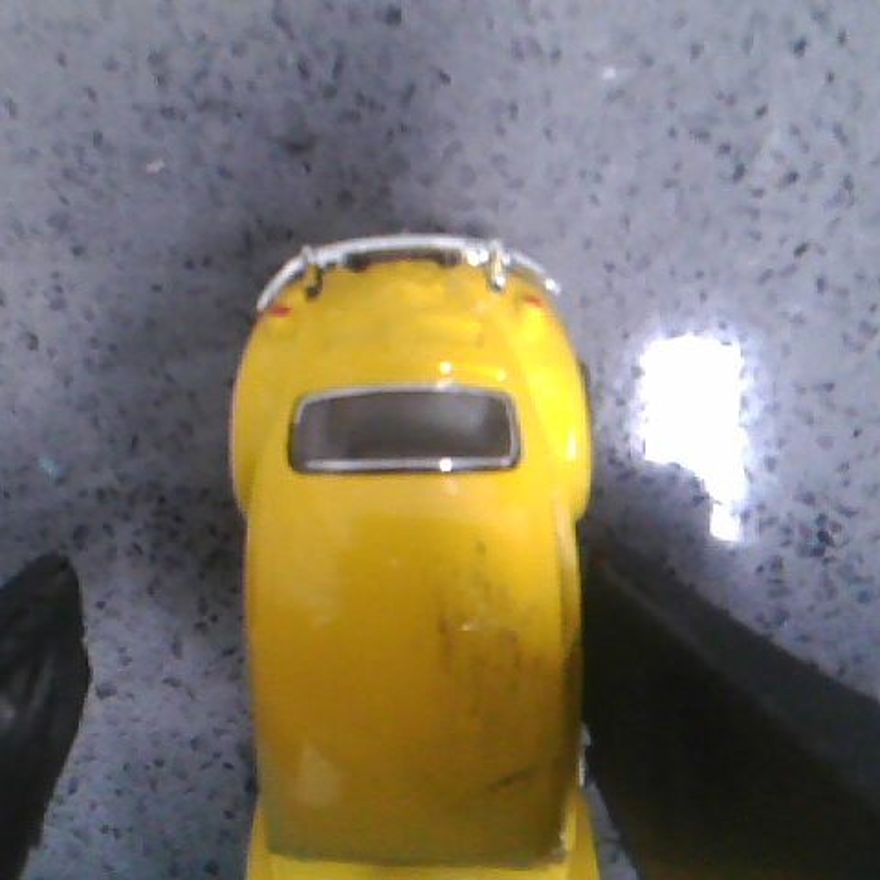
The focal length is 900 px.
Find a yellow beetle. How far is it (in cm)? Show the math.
Position in the image: (409, 439)
Opposite edges: (246, 561), (576, 556)
Span in the image = √((576 - 246)² + (561 - 556)²) = 330 px
Physical span ≈ 3.3 cm
Depth = focal length × physical span / span in the image = 900 × 3.3 / 330 = 9.0 cm
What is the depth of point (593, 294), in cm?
12.1
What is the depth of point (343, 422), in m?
0.091
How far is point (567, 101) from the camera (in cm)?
12.0
